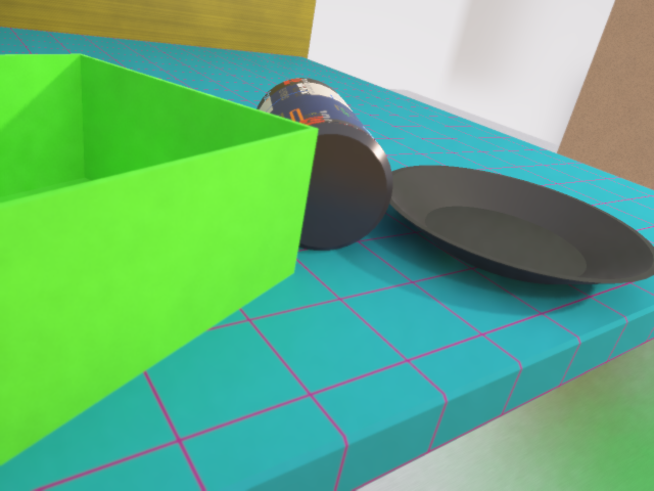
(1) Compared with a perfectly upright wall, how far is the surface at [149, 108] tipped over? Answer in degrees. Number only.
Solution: 0
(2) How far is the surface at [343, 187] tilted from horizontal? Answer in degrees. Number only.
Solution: 90
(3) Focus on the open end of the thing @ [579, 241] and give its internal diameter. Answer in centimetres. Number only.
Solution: 15.3
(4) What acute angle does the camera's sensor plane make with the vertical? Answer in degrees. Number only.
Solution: 26
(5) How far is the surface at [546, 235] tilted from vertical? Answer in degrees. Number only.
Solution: 89
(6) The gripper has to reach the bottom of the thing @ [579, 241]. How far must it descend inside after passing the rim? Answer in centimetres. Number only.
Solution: 1.8
